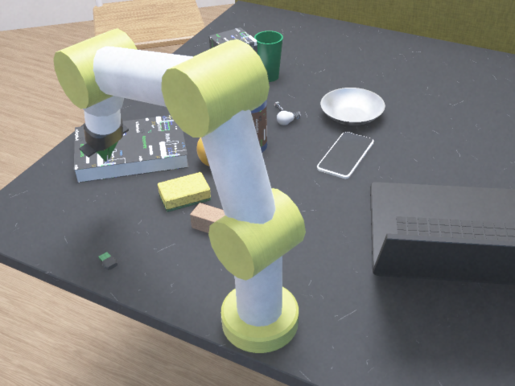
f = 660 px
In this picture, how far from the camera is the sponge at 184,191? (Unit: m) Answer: That's 1.23 m.
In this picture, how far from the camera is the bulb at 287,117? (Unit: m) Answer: That's 1.43 m.
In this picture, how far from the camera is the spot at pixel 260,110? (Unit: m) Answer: That's 1.30 m.
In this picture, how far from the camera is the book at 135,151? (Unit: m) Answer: That's 1.33 m.
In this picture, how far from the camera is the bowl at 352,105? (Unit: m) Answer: That's 1.49 m.
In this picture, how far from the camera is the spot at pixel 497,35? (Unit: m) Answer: That's 1.66 m.
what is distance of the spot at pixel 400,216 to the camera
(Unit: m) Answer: Roughly 1.19 m from the viewpoint.
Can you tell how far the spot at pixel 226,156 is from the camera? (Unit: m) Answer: About 0.82 m.
